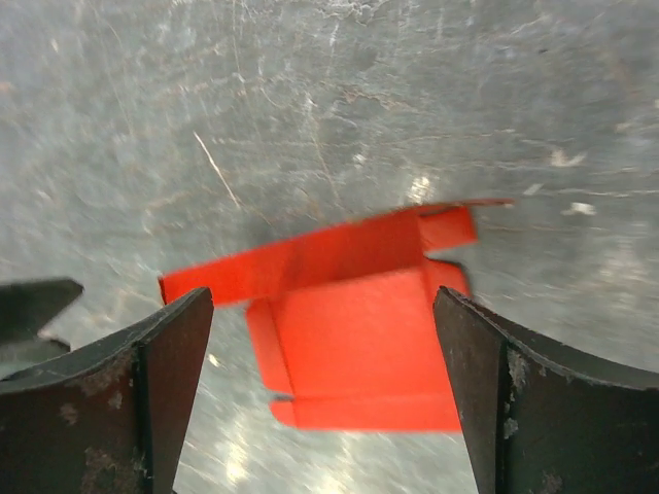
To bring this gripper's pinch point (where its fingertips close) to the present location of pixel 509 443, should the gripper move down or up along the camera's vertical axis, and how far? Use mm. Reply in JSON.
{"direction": "down", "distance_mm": 26}

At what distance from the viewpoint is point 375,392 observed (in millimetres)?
254

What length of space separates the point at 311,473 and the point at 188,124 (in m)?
0.276

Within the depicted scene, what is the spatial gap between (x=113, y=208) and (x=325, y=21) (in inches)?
9.97

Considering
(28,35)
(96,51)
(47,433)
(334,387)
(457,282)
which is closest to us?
(47,433)

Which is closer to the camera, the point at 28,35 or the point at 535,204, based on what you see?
the point at 535,204

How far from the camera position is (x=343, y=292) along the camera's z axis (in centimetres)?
25.1

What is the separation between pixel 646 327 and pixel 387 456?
16.5cm

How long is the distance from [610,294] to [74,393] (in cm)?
21.1

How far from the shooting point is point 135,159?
0.339m

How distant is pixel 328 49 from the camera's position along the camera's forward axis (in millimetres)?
237

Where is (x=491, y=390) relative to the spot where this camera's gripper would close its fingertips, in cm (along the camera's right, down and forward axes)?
(4.3, 1.8, -4.9)

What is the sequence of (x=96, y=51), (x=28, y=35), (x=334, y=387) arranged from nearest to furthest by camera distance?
(x=334, y=387) < (x=96, y=51) < (x=28, y=35)

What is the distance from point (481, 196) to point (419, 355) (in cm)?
9.7

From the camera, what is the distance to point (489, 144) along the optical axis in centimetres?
20.1

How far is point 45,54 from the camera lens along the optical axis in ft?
1.258

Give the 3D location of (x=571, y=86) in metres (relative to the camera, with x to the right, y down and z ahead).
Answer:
(0.111, -0.073, 0.181)

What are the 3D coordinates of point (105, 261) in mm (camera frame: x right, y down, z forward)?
(-214, 14, 385)

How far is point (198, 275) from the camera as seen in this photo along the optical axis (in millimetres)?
212

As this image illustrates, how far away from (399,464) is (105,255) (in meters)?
0.316

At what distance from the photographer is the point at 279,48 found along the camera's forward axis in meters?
0.253

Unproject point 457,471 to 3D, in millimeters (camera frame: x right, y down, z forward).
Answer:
(77, 133, 237)

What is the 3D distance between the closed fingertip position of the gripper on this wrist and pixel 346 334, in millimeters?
114

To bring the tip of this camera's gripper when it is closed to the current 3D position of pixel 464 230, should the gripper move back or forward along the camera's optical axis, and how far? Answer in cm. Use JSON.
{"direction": "forward", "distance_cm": 6.4}

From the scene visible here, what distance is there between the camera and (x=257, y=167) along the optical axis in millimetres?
276

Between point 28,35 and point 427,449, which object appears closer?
point 427,449

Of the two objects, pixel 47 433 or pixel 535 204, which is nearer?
pixel 47 433
